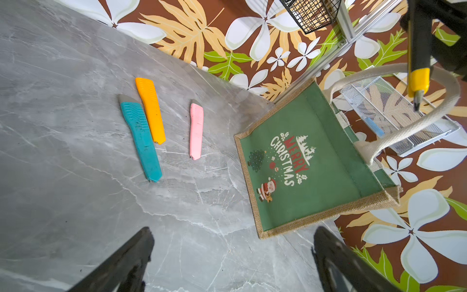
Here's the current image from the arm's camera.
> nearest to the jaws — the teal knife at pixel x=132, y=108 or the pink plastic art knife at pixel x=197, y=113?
teal knife
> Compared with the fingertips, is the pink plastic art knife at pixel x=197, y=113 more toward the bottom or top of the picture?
top
